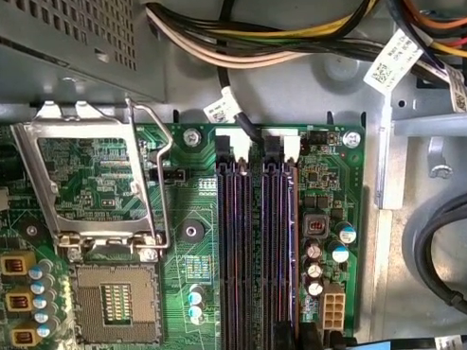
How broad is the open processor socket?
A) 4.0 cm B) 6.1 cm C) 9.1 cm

A)

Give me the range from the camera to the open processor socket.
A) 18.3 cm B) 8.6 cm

A)

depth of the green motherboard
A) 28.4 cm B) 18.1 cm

B)

